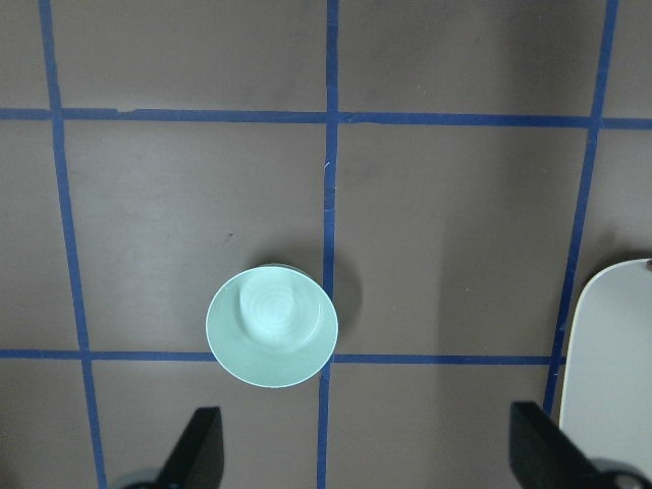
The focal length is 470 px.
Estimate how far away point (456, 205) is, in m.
0.439
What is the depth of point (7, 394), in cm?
48.8
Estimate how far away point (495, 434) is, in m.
0.505
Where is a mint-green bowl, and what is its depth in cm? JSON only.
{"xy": [270, 318], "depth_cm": 46.6}
